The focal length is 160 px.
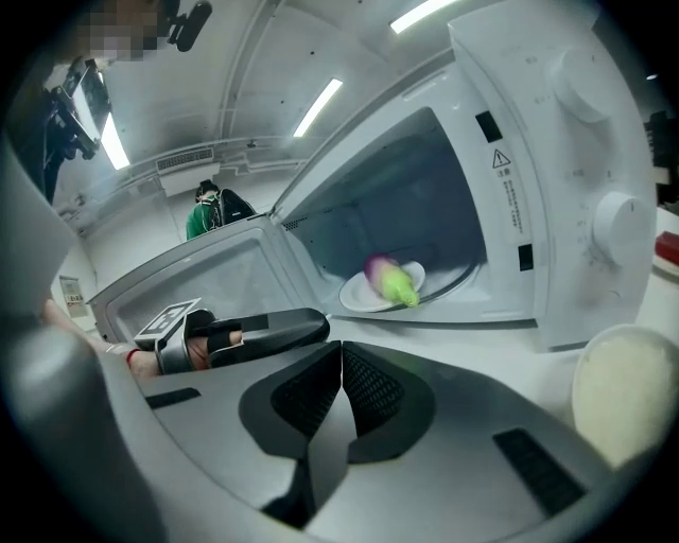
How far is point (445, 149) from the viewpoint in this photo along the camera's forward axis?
0.219 m

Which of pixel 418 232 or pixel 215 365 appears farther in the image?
pixel 418 232

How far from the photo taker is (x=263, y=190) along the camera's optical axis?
294.7cm

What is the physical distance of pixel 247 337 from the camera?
0.111m

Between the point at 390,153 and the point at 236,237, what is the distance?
29.5 centimetres

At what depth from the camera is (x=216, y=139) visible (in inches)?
77.29

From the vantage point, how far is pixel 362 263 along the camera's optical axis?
43.5 centimetres

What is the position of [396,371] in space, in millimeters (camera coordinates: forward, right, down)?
(65, 27, 51)

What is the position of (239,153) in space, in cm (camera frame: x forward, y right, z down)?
(233.7, -186.3, -205.1)

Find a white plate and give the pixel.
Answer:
(361, 295)

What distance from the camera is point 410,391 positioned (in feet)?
0.167

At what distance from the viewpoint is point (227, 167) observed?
7.483 ft

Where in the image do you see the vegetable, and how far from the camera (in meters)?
(389, 279), 0.139 meters

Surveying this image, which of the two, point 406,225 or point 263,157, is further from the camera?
point 263,157

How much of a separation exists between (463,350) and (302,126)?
3.334 metres

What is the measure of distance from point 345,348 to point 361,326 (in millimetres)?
180

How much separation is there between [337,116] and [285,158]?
1.649 meters

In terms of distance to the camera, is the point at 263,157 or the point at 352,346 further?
the point at 263,157

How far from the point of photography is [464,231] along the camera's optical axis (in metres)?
0.290
